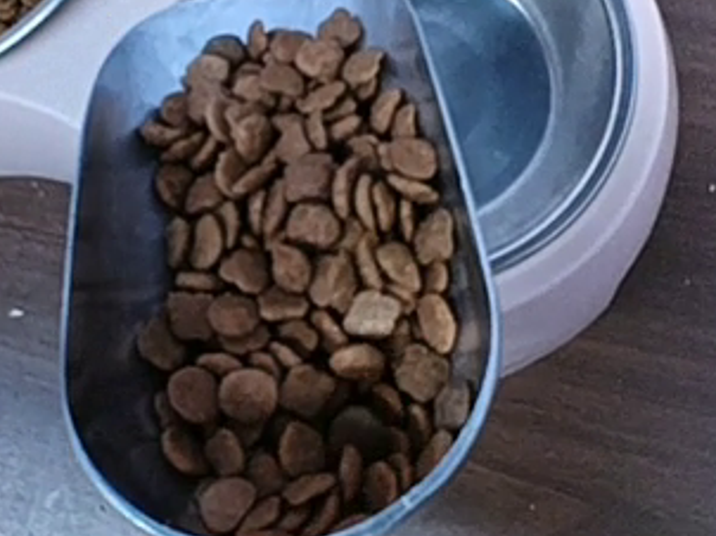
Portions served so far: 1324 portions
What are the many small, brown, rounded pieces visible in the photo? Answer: They appear to be pieces of dry pet food.
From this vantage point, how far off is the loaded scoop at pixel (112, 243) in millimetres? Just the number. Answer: 121
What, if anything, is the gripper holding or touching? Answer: No gripper fingers are visible, but the metal container of kibble close to the camera appears to be what is being held.
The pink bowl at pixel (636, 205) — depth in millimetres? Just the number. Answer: 186
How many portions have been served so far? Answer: 1324 portions
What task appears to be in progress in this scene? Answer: Dry pet food appears to be being served into a pet feeding bowl.
